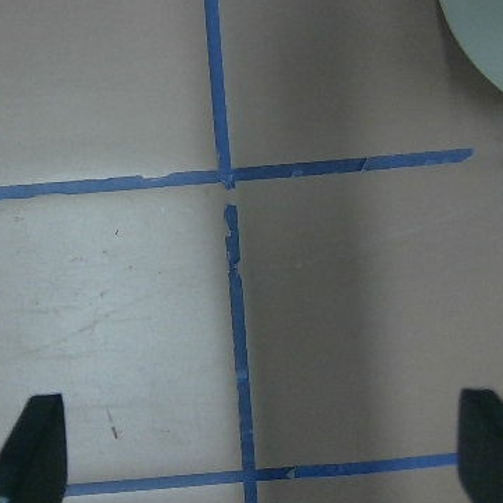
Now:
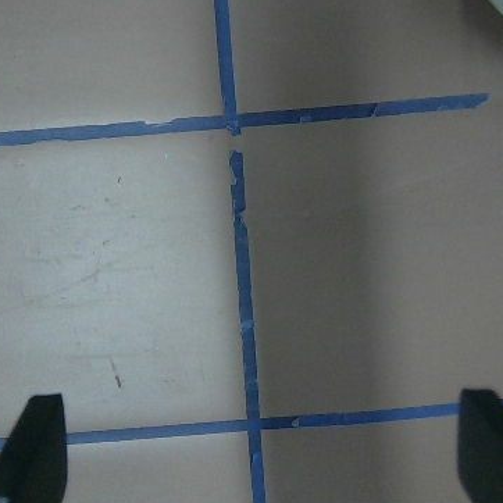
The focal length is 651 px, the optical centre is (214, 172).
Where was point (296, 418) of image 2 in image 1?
[292, 469]
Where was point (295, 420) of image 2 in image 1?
[290, 471]
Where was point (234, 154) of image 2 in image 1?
[228, 207]
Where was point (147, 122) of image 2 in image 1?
[145, 177]
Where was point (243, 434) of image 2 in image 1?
[239, 485]
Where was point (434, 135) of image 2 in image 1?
[422, 188]
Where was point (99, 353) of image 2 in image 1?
[96, 404]
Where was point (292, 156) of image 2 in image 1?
[285, 209]
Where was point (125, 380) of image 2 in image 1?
[122, 430]
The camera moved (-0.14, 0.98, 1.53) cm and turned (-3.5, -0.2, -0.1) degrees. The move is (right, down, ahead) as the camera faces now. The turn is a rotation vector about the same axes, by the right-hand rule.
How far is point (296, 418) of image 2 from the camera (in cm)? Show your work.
Same point in image 1: (292, 469)
Lens distortion: small
With the camera's turn undone = (292, 469) rotated by (3.5, 0.2, 0.1) degrees = (292, 422)
Parallax in x = 292 − 296 = -4 px, too small to triangulate
Estimated depth ≈ 51.4 cm
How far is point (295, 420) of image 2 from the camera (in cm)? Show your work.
Same point in image 1: (290, 471)
Lens distortion: small
With the camera's turn undone = (290, 471) rotated by (3.5, 0.2, 0.1) degrees = (290, 424)
Parallax in x = 290 − 295 = -5 px, too small to triangulate
Estimated depth ≈ 51.4 cm
